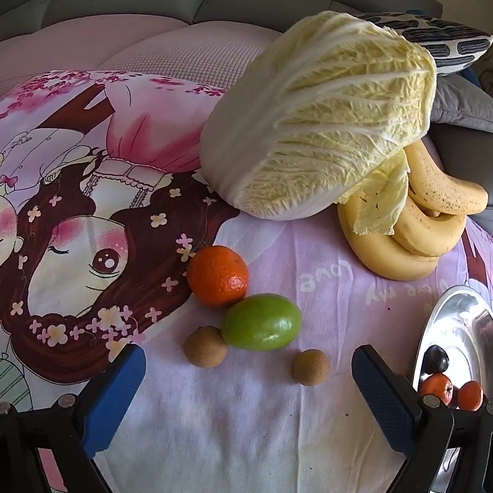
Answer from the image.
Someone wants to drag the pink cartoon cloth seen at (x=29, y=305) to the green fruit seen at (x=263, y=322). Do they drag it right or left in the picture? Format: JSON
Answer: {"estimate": "right"}
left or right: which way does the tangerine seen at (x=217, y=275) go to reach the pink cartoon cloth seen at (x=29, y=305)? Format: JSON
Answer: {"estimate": "left"}
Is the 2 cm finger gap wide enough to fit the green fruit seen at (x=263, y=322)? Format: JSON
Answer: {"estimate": false}
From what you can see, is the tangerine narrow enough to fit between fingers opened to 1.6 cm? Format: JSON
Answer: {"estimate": false}
